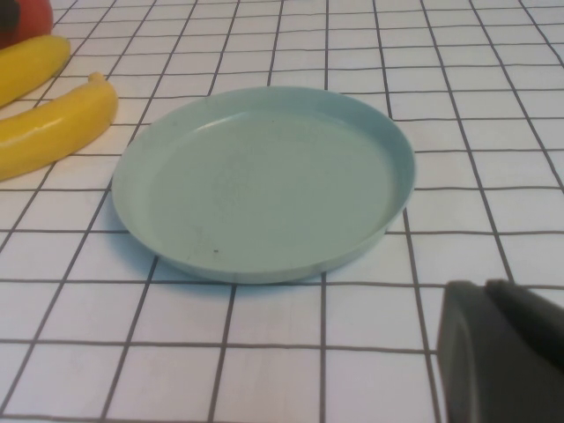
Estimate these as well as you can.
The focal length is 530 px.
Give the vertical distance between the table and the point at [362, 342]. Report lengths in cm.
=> 0.0
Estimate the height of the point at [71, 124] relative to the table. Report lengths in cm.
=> 2.7
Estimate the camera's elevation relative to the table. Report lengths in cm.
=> 23.3
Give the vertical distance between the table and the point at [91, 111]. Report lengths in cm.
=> 2.6
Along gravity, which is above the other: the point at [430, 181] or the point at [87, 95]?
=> point at [87, 95]
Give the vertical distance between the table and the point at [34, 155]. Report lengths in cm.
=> 1.9
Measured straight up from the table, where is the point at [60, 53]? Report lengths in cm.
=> 1.8
